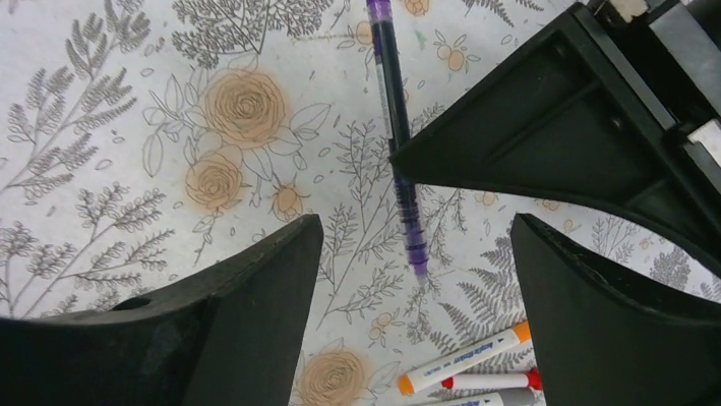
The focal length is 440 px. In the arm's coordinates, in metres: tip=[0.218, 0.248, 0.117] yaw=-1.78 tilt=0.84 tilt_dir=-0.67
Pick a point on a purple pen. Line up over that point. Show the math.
Purple pen: at (415, 249)
Where the gripper would land: (329, 175)
Offset right in the picture ≈ 0.012 m
Offset up in the picture ≈ -0.019 m
Picture right, in the arm's axes = (cos(yaw), sin(yaw)) = (cos(-1.78), sin(-1.78)) = (-0.208, -0.978)
Picture up, in the arm's axes = (-sin(yaw), cos(yaw)) = (0.978, -0.208)
Move = offset right × picture right + offset up × picture up = 0.012 × (-0.208, -0.978) + (-0.019) × (0.978, -0.208) = (-0.021, -0.008) m
Target = tip + move = (0.218, 0.248) + (-0.021, -0.008) = (0.197, 0.240) m
Length of the move = √((-0.021)² + (-0.008)²) = 0.022 m
Already lined up (within 0.02 m)? 0.022 ≥ 0.02, so no
